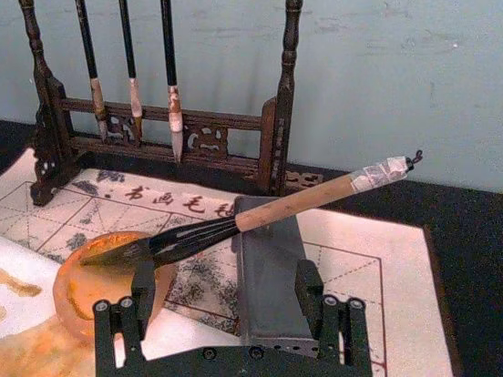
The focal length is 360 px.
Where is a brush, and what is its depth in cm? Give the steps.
Location: (178, 244)
Edge pixels: (111, 265), (412, 167)
Size in pixels = √((412 - 111)² + (265 - 167)²) = 317 px
Actual size ≈ 22.2 cm
Depth = focal length × actual size / size in pixels = 360 × 22.2 / 317 = 25.2 cm
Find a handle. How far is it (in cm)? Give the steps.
Location: (392, 169)
Edge pixels: (236, 222), (407, 164)
Size in pixels = √((407 - 236)² + (222 - 164)²) = 181 px
Actual size ≈ 11.3 cm
Depth = focal length × actual size / size in pixels = 360 × 11.3 / 181 = 22.5 cm
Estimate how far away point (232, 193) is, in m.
0.402
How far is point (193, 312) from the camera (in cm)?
27.6
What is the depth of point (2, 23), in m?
0.521
